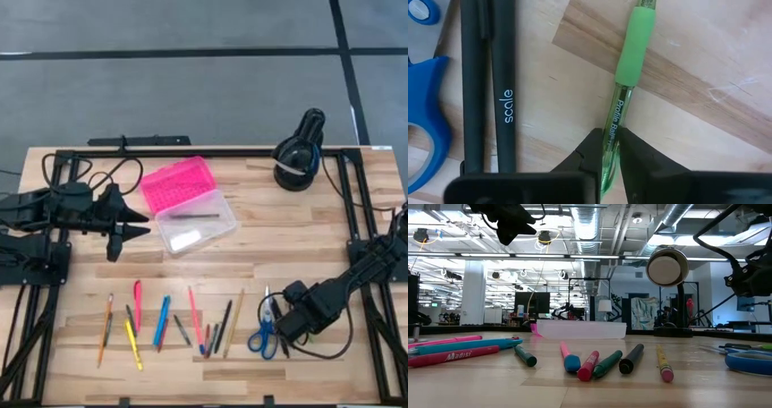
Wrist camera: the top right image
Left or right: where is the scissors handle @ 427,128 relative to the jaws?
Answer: left
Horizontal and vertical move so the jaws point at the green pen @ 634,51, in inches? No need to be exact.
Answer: 0 inches right, 2 inches up
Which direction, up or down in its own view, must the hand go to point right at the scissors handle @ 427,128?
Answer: up
